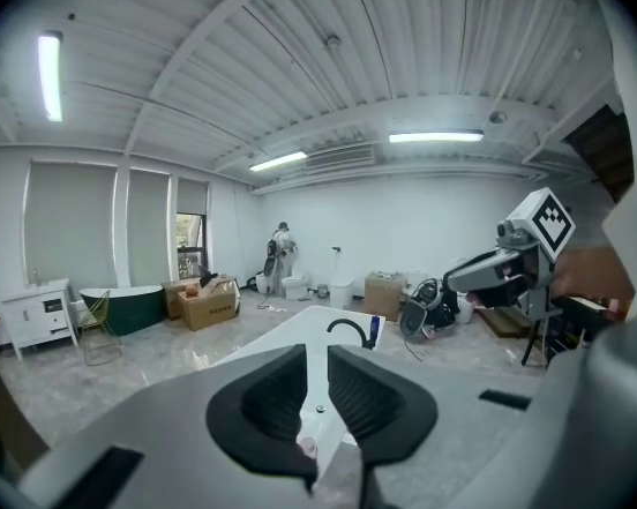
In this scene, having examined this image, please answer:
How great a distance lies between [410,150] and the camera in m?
2.858

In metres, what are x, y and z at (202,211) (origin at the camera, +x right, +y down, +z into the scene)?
(-2.660, -1.004, 3.521)

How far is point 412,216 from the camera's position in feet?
10.320

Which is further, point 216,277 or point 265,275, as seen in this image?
point 265,275

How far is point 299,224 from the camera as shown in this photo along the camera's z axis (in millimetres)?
4291

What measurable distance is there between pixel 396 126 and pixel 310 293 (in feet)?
12.387

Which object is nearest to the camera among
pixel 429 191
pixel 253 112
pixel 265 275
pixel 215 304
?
pixel 253 112

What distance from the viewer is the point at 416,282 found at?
2962 millimetres

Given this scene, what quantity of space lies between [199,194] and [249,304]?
271.8 cm

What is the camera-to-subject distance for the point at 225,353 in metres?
1.699

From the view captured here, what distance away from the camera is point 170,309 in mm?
2251

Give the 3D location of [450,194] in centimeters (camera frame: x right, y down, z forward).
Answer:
(252.0, -117.0, 278.1)

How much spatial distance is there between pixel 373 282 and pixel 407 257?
1037 millimetres

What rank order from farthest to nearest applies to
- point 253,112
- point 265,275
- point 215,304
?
point 265,275, point 215,304, point 253,112

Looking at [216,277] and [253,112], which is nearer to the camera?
[253,112]

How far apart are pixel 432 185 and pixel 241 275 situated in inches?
193.10

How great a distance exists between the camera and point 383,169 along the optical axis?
9.504ft

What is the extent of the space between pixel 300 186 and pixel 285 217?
891mm

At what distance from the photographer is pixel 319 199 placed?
4015 millimetres

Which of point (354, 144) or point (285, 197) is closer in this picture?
point (354, 144)

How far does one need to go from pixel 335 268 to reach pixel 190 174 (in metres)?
3.825

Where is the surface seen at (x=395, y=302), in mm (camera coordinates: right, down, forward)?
(1267, 794, 2663)

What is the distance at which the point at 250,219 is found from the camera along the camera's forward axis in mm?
4649
